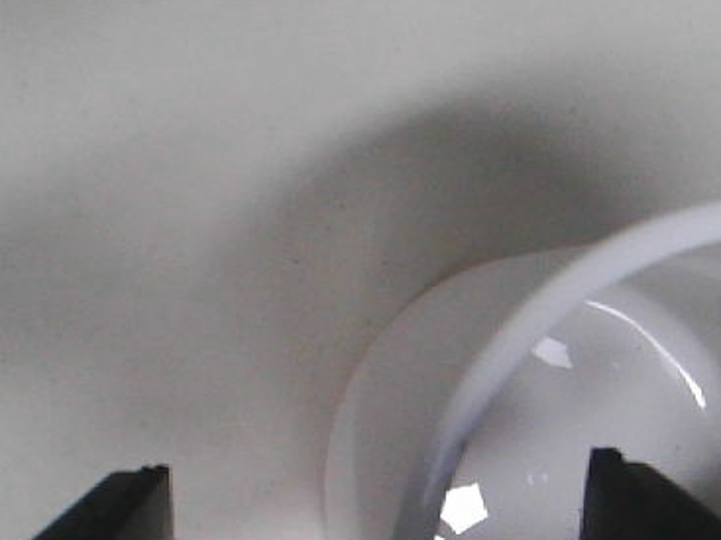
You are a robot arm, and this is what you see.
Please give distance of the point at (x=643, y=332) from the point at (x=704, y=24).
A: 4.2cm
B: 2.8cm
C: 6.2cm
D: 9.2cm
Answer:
C
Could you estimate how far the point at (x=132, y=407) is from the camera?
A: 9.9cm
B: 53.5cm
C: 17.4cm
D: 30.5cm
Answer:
C
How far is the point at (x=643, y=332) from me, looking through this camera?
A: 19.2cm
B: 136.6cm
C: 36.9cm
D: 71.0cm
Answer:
A
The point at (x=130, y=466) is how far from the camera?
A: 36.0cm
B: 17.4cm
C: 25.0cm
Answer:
B
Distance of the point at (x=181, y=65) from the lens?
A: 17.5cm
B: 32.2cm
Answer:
A
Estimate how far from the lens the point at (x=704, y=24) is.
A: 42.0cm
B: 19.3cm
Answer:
B
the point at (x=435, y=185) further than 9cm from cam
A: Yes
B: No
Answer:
A
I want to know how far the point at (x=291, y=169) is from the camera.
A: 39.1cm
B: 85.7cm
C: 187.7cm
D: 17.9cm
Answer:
D
